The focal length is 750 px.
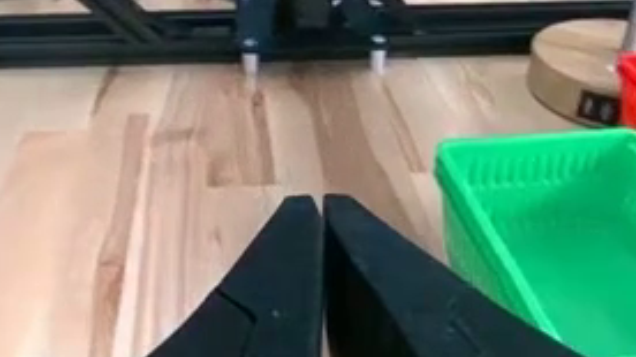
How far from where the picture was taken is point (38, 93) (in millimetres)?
568

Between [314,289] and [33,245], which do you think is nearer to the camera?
[314,289]

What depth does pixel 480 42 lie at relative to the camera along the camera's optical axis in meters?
0.66

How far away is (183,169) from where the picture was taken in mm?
490

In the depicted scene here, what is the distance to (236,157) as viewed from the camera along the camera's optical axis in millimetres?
506

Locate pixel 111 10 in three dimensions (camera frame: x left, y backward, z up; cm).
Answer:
(17.5, -60.7, 14.2)

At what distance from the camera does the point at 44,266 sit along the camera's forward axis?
40.8 centimetres

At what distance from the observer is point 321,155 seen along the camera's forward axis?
0.51 metres

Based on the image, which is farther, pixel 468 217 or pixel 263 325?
pixel 468 217

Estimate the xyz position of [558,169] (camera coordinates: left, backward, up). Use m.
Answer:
(-0.126, -0.406, 0.006)

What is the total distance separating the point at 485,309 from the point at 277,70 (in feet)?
1.82

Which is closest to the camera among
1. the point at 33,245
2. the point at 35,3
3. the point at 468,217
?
the point at 468,217

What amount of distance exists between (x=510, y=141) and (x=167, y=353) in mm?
352

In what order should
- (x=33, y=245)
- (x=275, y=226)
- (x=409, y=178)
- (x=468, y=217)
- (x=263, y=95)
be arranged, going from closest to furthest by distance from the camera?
(x=275, y=226)
(x=468, y=217)
(x=33, y=245)
(x=409, y=178)
(x=263, y=95)

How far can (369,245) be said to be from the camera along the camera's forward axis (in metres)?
0.09

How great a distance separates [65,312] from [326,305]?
12.73 inches

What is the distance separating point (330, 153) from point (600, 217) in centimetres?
17.6

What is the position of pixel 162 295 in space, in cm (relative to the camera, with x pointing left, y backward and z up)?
(8.2, -39.3, -6.1)

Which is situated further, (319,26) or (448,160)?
(319,26)

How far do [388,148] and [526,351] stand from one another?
46.0 centimetres

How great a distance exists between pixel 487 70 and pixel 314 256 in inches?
22.58

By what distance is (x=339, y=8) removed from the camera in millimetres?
641

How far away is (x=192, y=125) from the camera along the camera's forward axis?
538 mm
